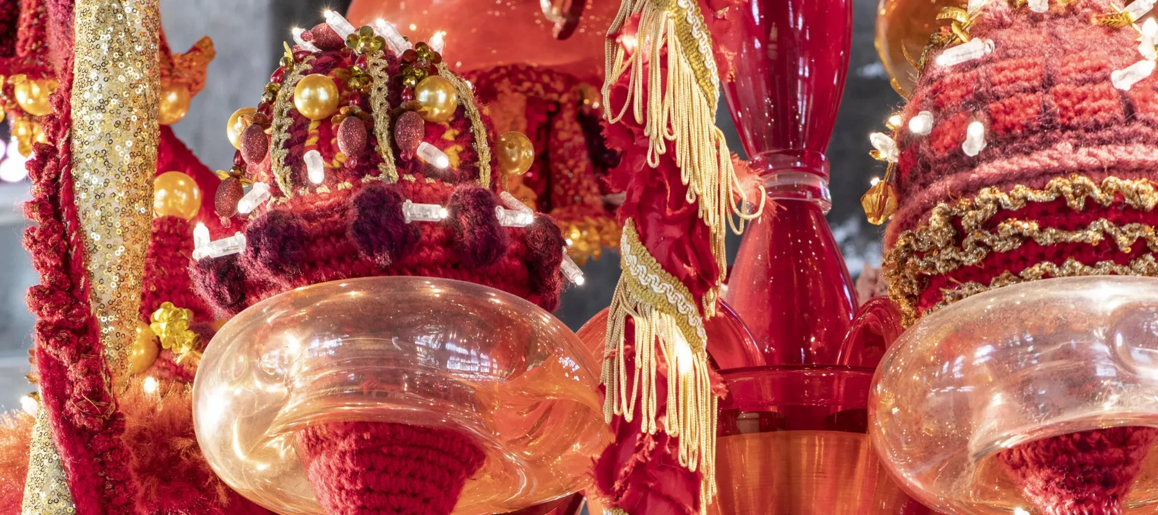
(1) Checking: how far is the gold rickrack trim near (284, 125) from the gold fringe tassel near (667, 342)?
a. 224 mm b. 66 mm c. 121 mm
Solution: a
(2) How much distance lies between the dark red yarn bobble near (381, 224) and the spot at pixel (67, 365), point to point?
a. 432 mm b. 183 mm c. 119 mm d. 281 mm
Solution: b
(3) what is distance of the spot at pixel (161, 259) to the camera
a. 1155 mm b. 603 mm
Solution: a
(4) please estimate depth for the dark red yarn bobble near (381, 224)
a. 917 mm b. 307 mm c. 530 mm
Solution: a
